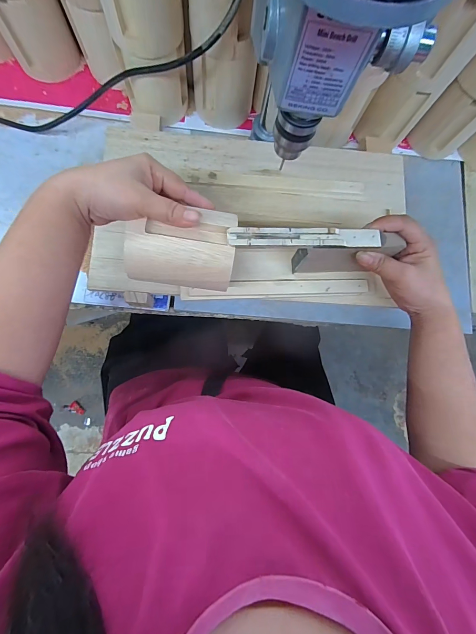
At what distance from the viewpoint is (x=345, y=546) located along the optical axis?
152mm

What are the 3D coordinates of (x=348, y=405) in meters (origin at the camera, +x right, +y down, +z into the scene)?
(0.382, 0.307, 1.071)

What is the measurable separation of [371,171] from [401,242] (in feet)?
0.500

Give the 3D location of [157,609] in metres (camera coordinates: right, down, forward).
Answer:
(-0.032, 0.116, 0.123)

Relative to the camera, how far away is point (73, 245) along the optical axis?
258mm

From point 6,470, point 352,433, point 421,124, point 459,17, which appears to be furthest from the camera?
point 421,124

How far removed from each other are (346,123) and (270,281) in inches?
9.43

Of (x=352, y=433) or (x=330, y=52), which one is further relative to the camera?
(x=352, y=433)

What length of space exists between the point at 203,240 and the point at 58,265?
0.400 feet

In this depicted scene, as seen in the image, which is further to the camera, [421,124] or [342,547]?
[421,124]

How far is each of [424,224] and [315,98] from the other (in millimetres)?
325

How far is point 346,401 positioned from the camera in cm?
107.5

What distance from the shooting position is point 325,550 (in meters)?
0.149

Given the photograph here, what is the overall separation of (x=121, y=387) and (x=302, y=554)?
35.7cm

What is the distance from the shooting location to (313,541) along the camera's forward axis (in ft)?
0.501

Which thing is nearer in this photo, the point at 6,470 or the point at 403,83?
the point at 6,470

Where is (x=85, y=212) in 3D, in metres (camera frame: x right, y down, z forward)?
(-0.125, -0.085, 0.255)

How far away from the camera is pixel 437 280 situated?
0.308 m

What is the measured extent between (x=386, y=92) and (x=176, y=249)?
0.333m

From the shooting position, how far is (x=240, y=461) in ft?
0.633

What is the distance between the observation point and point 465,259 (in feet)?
1.439

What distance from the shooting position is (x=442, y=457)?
0.306 m

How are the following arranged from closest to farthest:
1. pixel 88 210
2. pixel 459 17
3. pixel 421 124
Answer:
pixel 88 210 < pixel 459 17 < pixel 421 124
